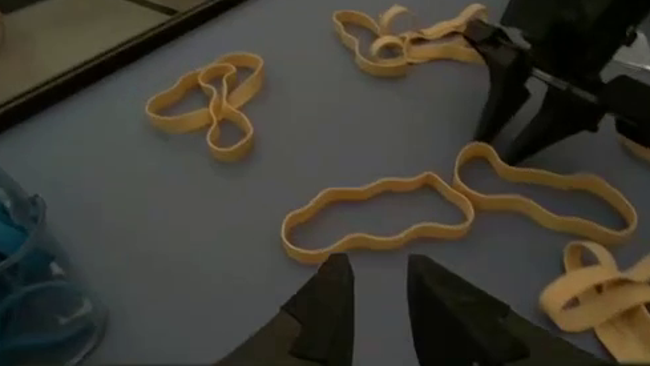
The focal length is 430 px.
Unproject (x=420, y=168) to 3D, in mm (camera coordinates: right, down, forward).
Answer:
(87, -13, 388)

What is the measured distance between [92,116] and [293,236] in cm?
26.8

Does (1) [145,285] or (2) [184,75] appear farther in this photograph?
(2) [184,75]

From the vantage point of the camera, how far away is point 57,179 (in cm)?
39.4

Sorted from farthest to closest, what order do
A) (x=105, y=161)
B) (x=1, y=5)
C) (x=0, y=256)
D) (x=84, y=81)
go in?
(x=1, y=5) → (x=84, y=81) → (x=105, y=161) → (x=0, y=256)

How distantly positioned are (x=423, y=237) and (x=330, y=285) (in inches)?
10.52

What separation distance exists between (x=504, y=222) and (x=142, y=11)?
277.4 centimetres

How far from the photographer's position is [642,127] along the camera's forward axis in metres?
0.30

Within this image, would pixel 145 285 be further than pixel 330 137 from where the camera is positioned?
No

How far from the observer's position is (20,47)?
2.36 meters

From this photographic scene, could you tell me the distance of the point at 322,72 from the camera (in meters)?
0.50

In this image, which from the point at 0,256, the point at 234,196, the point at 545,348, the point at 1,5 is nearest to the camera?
the point at 545,348

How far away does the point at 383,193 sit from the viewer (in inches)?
14.55

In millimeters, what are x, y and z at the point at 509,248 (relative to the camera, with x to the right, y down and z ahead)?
(144, 51, 327)

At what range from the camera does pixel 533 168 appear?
0.38m

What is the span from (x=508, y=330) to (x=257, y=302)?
258 millimetres

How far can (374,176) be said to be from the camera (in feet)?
1.26

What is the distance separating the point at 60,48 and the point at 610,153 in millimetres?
2653

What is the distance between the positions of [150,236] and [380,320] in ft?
0.63

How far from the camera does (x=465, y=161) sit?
391mm

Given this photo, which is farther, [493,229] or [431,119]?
[431,119]

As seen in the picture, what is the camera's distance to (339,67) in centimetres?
50.4

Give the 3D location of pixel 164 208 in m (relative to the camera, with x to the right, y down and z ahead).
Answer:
(-0.135, 0.022, 0.366)
